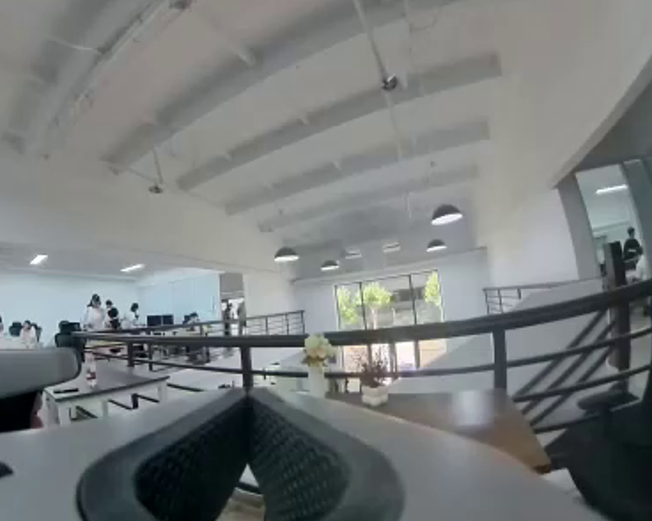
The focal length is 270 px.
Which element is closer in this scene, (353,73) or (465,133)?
(353,73)

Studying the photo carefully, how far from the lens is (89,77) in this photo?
1.546m

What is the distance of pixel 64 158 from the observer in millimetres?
2626

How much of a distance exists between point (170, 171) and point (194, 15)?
3193 mm

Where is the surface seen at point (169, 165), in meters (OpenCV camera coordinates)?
(-2.667, -1.708, 4.001)

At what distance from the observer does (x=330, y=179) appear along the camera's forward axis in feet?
17.554

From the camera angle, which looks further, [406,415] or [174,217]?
[174,217]

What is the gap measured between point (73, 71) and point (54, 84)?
0.399 m

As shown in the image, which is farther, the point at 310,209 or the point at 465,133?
the point at 310,209

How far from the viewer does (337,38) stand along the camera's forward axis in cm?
222.3

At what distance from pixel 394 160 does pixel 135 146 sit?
4423 millimetres

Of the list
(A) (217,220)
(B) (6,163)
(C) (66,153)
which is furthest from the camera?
(A) (217,220)

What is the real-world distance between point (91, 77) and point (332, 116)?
310.4cm

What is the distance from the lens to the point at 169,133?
2892mm

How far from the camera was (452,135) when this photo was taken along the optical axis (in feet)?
15.153

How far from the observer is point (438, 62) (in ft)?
9.895

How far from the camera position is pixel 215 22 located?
1806 mm

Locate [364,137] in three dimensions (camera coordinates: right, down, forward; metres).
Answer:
(0.713, -2.084, 4.490)

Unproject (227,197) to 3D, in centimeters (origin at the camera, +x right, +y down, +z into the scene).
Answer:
(-220.3, -146.9, 577.3)

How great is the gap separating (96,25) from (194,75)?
46.88 inches

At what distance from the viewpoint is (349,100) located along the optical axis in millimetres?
3554

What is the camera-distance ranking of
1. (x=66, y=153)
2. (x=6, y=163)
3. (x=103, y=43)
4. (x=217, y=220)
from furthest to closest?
(x=217, y=220)
(x=66, y=153)
(x=6, y=163)
(x=103, y=43)

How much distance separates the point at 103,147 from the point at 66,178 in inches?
30.01
